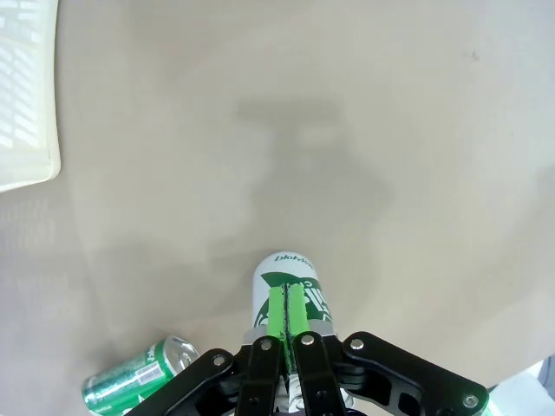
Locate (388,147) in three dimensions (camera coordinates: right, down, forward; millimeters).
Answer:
(100, -58, 254)

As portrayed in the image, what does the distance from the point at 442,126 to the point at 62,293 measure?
1.254 ft

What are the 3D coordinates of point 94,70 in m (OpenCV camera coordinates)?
(-0.144, -0.117, 0.208)

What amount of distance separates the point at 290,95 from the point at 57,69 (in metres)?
0.20

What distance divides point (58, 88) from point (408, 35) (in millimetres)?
314

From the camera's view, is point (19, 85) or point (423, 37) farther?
point (423, 37)

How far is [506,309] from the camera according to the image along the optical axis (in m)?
0.32

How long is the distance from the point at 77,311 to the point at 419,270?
321mm

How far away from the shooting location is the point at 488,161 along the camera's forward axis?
275 millimetres

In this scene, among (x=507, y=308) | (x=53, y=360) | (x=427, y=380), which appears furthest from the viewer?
(x=507, y=308)

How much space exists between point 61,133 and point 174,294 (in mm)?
166

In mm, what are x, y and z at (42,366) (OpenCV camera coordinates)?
(-239, 158, 237)

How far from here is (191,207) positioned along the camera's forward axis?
0.24 m

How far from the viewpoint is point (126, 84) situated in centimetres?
21.5

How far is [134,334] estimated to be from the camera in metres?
0.25

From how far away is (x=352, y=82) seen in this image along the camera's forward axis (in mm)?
241

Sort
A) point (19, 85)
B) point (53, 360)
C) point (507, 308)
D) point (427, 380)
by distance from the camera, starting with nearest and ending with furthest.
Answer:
point (427, 380)
point (19, 85)
point (53, 360)
point (507, 308)

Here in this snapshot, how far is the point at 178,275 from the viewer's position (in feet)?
0.80

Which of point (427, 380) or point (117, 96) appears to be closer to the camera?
point (427, 380)

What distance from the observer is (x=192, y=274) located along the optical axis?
0.807ft

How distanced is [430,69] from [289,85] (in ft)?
0.46

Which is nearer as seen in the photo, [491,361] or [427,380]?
[427,380]

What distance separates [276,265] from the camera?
234 mm
